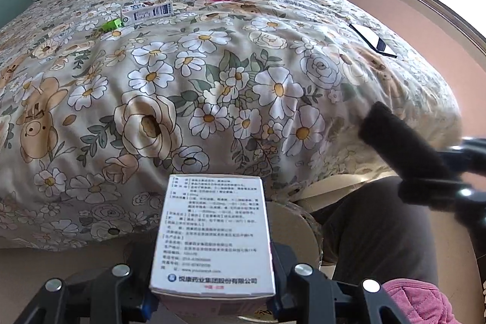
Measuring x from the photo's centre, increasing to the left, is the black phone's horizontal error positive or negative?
Negative

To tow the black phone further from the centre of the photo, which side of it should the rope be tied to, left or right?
Right

